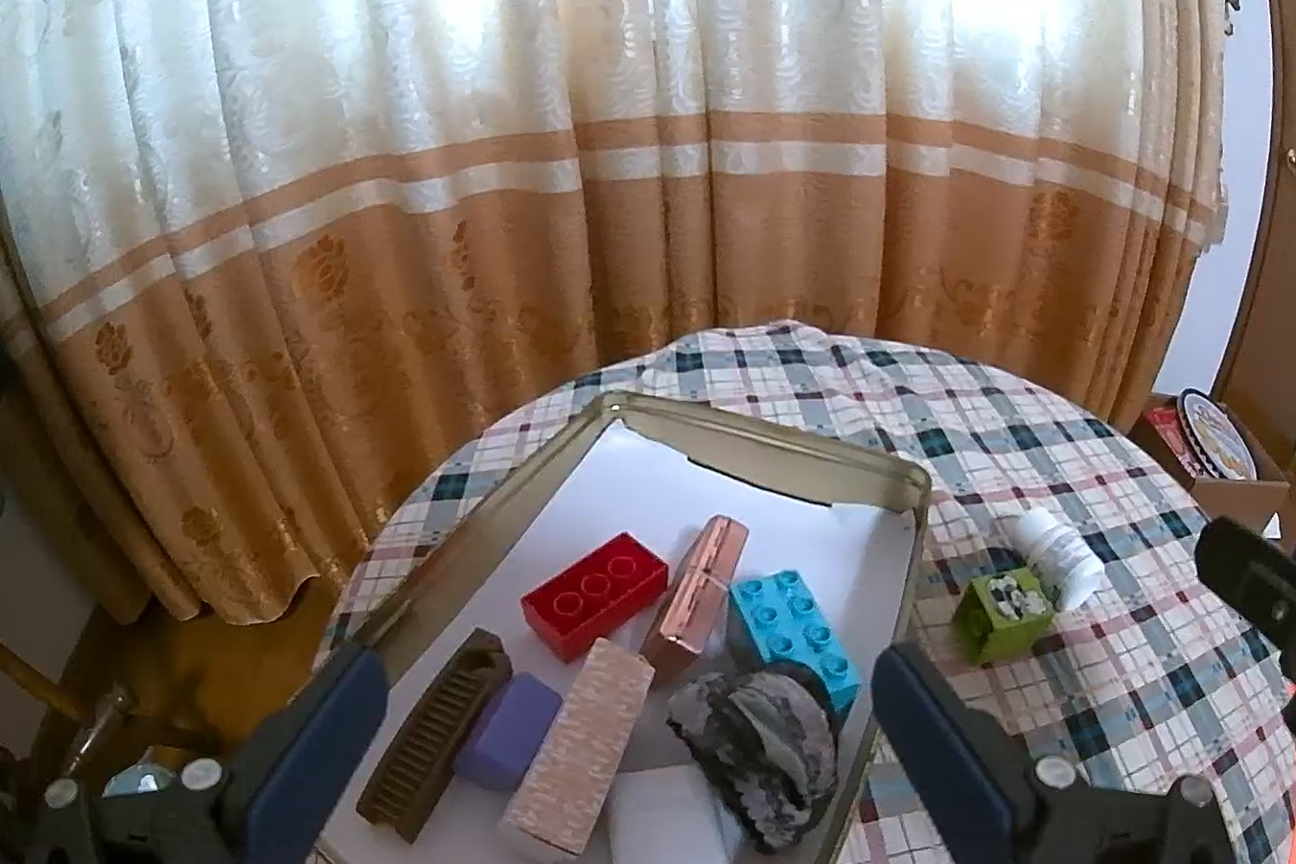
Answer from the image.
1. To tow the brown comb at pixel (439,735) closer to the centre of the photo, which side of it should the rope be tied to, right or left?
Right.
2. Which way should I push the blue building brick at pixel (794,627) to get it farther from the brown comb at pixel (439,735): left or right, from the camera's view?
Right.
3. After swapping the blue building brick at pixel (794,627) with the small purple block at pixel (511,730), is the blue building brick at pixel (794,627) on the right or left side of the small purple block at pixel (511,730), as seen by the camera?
Left.
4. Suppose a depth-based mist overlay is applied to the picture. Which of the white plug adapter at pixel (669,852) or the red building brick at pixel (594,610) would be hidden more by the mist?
The red building brick.
